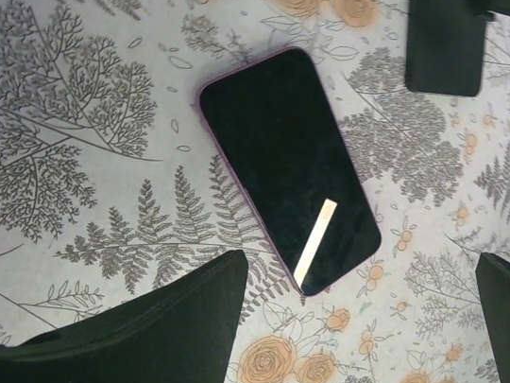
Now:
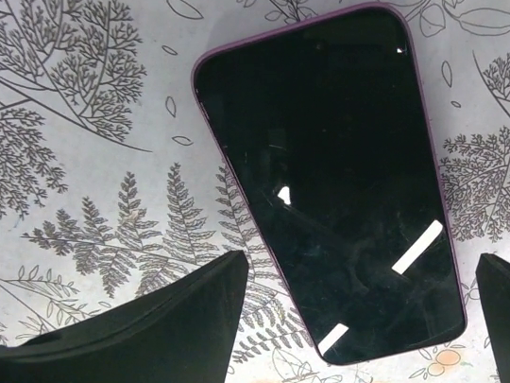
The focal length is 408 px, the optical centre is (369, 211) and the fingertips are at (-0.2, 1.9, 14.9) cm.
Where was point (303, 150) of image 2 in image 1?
[267, 135]
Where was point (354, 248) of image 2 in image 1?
[307, 196]
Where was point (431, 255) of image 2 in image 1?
[350, 191]
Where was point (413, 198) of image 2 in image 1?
[333, 154]
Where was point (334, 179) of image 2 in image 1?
[288, 150]
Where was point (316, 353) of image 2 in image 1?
[295, 291]
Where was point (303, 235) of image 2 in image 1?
[276, 194]
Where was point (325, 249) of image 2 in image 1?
[290, 201]
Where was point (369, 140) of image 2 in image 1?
[303, 123]
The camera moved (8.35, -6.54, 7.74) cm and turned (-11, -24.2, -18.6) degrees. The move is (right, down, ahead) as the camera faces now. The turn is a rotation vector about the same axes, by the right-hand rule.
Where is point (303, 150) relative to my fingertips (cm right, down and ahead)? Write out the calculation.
Same point in image 1: (267, 135)
Lens distortion: small
With the camera's turn undone = (267, 135) rotated by (11, 24.2, 18.6) degrees = (484, 48)
Disparity in x = 484 - 303 = 181 px
Pixels from centre = 484 - 369 = 115 px
Depth = (focal length · move right - pixels from centre · move ahead) / disparity = (408 · 8.35 - 115 · 7.74) / 181 = (3406.8 - 890.1) / 181 = 2516.7 / 181 = 13.9 cm
Right of the camera = (x - centre x) · depth / focal length = (303 - 369) · 13.9 / 408 = -2.2 cm
Down from the camera = (y - centre y) · depth / focal length = (150 - 211) · 13.9 / 408 = -2.1 cm
Offset = (right, down, depth) - fingertips = (-2.2, -2.1, 13.9) - (-0.2, 1.9, 14.9) = (-2.0, -4.0, -1.0) cm
Between the fingers? no
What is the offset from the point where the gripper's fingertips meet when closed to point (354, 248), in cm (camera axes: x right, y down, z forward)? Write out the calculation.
Same point in image 1: (307, 196)
Lens distortion: small
With the camera's turn undone = (307, 196) rotated by (11, 24.2, 18.6) degrees = (503, 123)
Disparity in x = 503 - 354 = 149 px
Pixels from centre = 503 - 369 = 134 px
Depth = (focal length · move right - pixels from centre · move ahead) / disparity = (408 · 8.35 - 134 · 7.74) / 149 = (3406.8 - 1037.16) / 149 = 2369.64 / 149 = 15.9 cm
Right of the camera = (x - centre x) · depth / focal length = (354 - 369) · 15.9 / 408 = -0.6 cm
Down from the camera = (y - centre y) · depth / focal length = (248 - 211) · 15.9 / 408 = 1.4 cm
Offset = (right, down, depth) - fingertips = (-0.6, 1.4, 15.9) - (-0.2, 1.9, 14.9) = (-0.4, -0.5, 1.0) cm
Between the fingers? maybe
